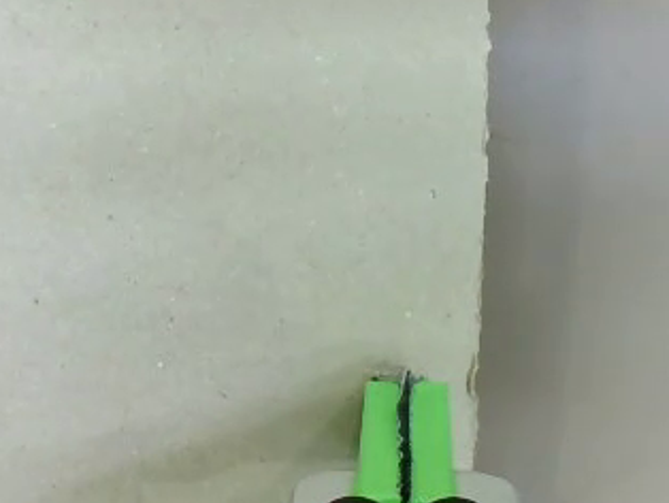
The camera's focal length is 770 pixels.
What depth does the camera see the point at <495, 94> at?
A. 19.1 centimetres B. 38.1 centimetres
A.
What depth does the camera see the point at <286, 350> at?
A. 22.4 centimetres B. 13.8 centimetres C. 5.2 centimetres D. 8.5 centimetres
B.
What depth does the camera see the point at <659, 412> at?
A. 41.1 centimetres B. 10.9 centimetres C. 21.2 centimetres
C.
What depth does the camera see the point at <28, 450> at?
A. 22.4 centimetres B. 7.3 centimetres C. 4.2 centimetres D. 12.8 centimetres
D.
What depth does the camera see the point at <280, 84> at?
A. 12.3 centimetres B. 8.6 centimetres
A.
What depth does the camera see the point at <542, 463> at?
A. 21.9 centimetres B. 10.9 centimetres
A.
